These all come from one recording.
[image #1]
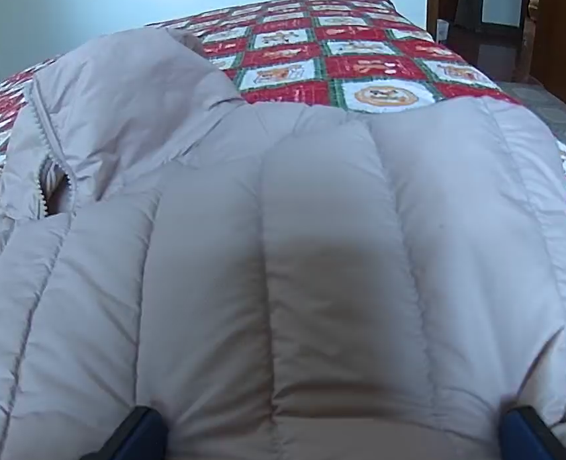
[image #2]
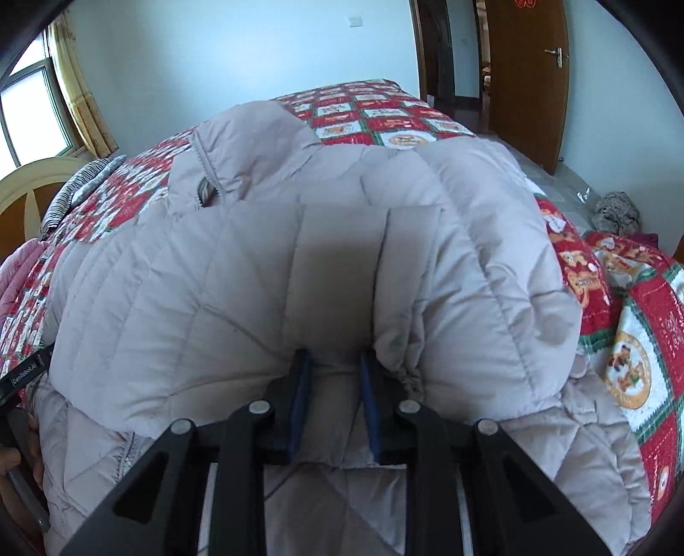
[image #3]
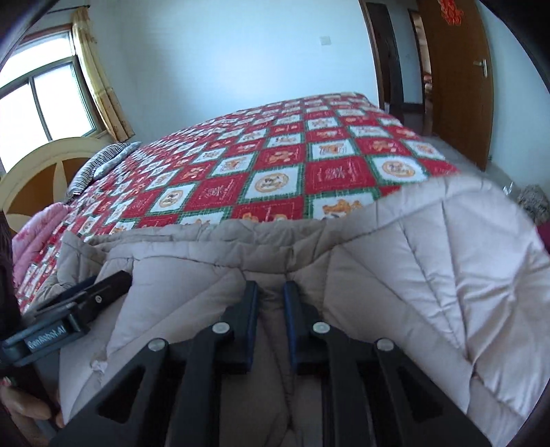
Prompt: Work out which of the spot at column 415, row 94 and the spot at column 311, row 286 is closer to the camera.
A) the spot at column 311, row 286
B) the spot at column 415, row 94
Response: A

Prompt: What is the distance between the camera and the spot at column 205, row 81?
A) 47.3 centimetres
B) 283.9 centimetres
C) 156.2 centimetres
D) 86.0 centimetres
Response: C

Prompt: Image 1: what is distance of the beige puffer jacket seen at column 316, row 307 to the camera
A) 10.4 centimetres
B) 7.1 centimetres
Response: A

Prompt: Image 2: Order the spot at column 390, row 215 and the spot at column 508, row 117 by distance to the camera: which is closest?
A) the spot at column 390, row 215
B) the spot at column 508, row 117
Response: A

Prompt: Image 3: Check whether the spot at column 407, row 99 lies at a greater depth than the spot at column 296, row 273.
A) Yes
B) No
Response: A

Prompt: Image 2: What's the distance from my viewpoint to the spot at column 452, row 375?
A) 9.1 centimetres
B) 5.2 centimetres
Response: A

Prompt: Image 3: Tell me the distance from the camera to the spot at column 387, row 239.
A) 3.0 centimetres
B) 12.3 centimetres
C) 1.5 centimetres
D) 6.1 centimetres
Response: B

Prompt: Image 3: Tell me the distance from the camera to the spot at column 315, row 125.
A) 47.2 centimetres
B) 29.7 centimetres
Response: A

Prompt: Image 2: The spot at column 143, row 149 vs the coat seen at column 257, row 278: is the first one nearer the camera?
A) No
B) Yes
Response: A

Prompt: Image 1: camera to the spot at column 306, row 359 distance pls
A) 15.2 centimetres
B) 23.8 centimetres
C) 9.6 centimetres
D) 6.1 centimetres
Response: C

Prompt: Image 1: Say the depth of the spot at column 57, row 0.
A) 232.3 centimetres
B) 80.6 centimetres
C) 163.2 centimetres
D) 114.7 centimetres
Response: C

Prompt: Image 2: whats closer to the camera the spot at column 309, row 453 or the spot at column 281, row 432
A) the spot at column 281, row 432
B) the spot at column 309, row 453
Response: A

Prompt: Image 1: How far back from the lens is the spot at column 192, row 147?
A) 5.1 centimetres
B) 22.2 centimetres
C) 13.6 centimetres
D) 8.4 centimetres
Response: B

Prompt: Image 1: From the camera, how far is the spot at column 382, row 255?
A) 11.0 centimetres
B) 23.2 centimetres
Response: A

